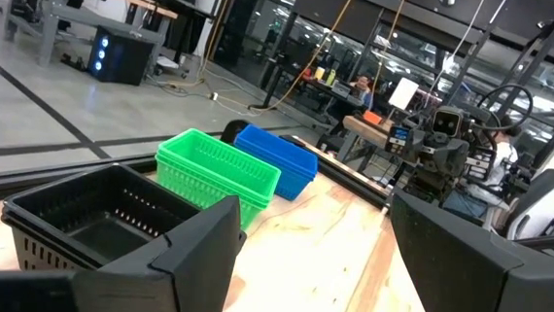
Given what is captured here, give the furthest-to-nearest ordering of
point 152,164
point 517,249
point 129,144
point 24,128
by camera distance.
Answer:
point 129,144, point 24,128, point 152,164, point 517,249

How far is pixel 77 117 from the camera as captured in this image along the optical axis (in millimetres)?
2235

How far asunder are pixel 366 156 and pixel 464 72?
243.8cm

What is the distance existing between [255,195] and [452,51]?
496.0cm

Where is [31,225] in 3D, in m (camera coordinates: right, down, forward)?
(-0.173, 0.049, 0.225)

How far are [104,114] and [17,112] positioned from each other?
0.568 m

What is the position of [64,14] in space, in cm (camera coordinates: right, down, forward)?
(-175.7, -117.5, 263.0)

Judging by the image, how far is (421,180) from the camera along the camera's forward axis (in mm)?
694

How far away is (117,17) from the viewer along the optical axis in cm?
322.8

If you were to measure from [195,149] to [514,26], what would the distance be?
16.762 feet

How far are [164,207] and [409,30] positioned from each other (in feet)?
16.437

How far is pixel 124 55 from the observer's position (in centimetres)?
303.0

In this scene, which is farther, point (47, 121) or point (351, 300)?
point (47, 121)

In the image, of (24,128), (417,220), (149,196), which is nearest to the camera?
(417,220)

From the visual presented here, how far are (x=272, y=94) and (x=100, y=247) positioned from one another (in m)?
4.816

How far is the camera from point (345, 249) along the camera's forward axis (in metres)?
0.502

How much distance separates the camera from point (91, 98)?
262.0cm

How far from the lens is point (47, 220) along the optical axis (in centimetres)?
26.4

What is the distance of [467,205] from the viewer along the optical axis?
215.8 centimetres

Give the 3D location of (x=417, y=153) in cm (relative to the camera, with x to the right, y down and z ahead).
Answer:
(24.9, -0.5, 54.9)

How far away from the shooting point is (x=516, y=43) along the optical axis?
406.9cm

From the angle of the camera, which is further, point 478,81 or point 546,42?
point 478,81

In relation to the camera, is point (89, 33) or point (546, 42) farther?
point (546, 42)
